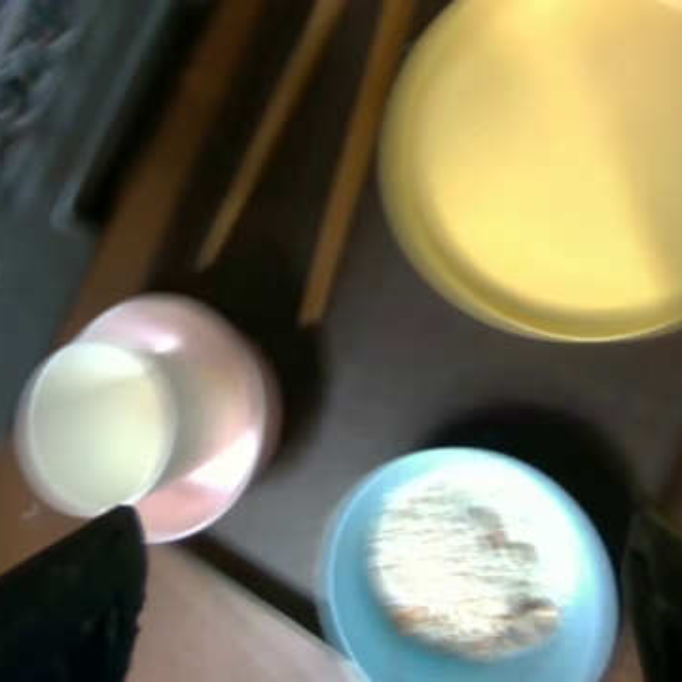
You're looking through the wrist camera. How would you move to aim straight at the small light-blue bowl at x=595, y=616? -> Right by 89 mm, down by 137 mm
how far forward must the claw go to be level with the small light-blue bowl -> Roughly 109 mm
